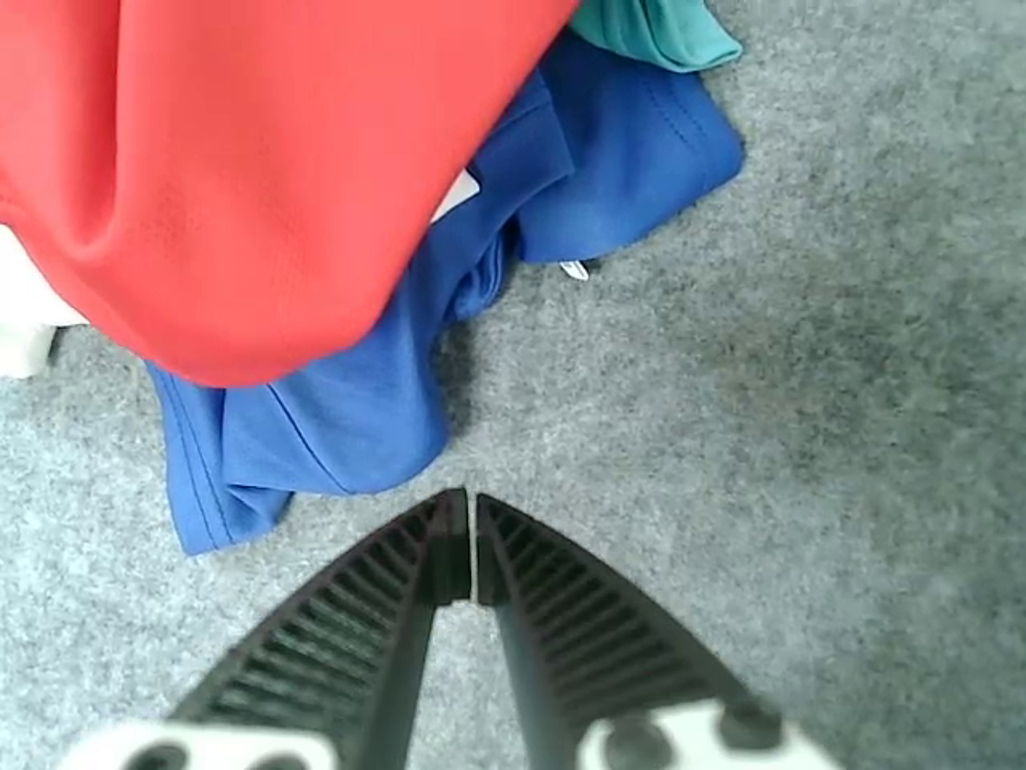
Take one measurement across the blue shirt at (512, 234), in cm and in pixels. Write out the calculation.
True size ≈ 21.8 cm
Endpoints: (171, 510), (699, 85)
Apparent size = √((699 − 171)² + (510 − 85)²) = 678 px
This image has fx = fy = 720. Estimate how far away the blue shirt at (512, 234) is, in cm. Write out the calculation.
Depth = focal length × true size / apparent size = 720 × 21.8 / 678 = 23.2 cm
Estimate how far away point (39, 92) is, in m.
0.116
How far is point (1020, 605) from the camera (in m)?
0.206
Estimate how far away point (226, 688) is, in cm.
8.1
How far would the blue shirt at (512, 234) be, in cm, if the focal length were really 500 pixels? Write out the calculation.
Depth = focal length × true size / apparent size = 500 × 21.8 / 678 = 16.1 cm
